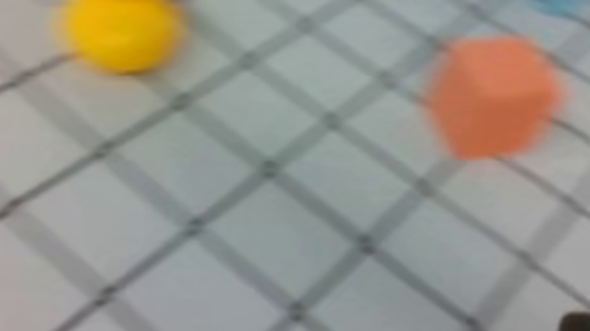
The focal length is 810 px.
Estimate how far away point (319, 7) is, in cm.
39.1
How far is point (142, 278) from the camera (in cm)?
26.6
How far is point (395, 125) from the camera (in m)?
0.343
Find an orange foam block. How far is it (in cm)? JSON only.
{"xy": [496, 93], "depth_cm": 30.0}
